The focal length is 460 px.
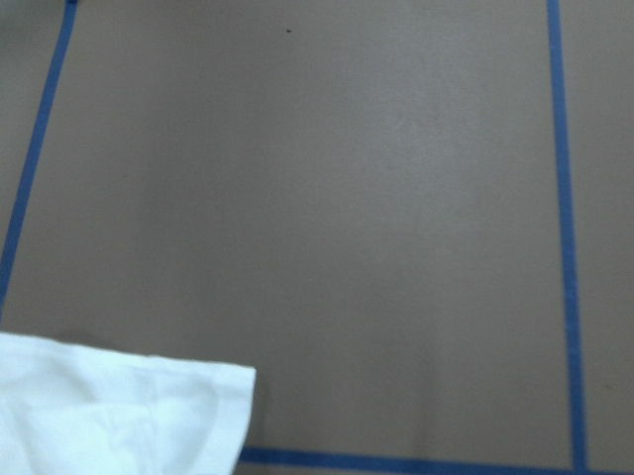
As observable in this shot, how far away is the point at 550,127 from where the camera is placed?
35.0cm

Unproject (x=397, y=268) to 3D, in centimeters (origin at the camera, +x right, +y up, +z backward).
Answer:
(5.6, -2.3, -32.1)

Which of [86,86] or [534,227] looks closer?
[534,227]

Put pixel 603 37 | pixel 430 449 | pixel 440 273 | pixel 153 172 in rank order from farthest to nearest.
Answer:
1. pixel 603 37
2. pixel 153 172
3. pixel 440 273
4. pixel 430 449

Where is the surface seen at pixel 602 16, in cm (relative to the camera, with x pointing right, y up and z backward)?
(23.6, 18.2, -37.7)

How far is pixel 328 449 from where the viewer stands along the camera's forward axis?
28.9cm

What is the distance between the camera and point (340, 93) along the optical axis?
1.183 ft

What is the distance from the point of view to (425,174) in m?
0.340

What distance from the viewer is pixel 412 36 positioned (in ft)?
1.227

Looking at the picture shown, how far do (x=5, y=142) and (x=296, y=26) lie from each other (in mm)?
247

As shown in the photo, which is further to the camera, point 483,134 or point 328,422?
point 483,134

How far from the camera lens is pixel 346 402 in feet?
0.972

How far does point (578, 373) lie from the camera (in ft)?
0.983

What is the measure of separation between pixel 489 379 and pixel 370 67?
24.8 centimetres

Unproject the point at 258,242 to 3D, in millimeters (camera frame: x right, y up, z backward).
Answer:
(-43, -5, -327)

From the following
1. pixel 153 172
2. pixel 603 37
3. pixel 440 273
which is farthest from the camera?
pixel 603 37

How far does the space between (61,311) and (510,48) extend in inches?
15.46

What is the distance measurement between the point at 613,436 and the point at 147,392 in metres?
0.300

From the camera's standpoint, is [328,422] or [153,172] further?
[153,172]

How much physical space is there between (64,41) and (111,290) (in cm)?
21.8

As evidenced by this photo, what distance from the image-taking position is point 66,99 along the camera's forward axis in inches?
14.25

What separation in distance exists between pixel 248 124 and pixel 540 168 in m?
0.223

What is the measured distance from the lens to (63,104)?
1.184ft
